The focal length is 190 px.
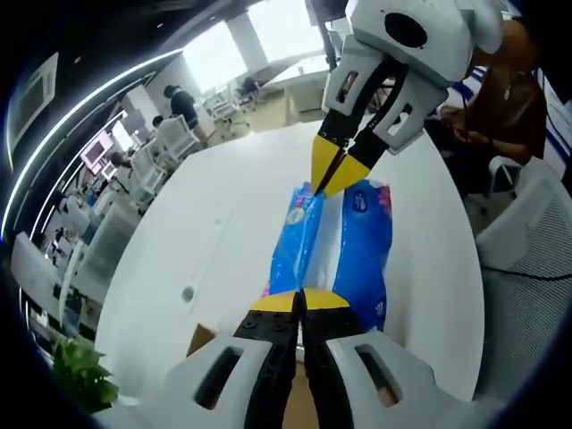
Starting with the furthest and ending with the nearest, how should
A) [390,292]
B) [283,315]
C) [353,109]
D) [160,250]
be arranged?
[160,250] → [390,292] → [353,109] → [283,315]

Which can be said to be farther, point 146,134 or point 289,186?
point 146,134

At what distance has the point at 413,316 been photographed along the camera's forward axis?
0.208 m

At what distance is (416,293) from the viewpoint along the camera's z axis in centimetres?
23.0

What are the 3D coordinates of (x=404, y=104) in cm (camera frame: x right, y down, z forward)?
(7.1, -6.7, 9.4)

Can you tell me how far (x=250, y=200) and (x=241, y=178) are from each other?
12.8 cm

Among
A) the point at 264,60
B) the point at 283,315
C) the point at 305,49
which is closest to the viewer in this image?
the point at 283,315

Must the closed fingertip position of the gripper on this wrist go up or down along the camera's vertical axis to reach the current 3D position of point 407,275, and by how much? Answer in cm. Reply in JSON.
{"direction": "down", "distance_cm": 6.1}

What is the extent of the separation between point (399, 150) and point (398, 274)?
9.17 inches

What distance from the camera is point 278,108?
10.731 ft

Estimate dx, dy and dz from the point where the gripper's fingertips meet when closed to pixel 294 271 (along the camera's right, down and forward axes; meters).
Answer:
(0.003, -0.007, 0.001)

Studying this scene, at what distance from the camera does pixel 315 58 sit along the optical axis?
2.793 meters

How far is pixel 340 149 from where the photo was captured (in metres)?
0.127

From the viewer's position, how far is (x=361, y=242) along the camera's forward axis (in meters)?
0.127

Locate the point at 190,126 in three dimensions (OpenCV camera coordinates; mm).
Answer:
(-1727, -1347, 2612)

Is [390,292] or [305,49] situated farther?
[305,49]

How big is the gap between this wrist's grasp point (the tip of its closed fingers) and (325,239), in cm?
3.8

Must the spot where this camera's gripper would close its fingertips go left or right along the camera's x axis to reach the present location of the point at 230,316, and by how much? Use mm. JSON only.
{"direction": "left", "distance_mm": 120}

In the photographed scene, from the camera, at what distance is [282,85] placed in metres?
1.775

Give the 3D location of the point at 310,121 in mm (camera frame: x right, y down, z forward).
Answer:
(230, -1232, 2511)

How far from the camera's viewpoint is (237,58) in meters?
3.576

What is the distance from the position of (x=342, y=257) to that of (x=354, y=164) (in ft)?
0.210

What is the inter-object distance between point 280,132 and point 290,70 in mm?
2229

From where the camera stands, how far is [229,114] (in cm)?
324.2

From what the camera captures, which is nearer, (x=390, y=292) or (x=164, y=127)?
(x=390, y=292)

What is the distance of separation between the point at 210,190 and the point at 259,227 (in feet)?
0.979

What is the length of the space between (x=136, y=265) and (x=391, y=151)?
2.620 feet
